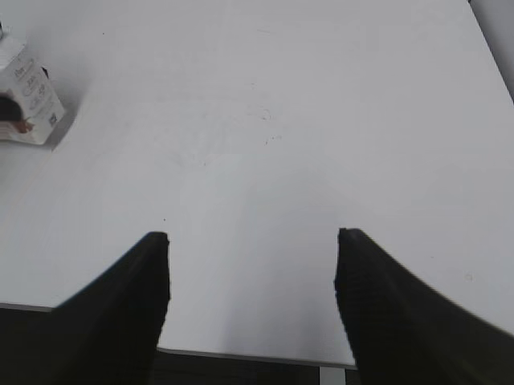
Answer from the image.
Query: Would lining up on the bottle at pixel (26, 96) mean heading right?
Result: No.
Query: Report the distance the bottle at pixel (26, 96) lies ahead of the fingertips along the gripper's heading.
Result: About 28.0 cm.
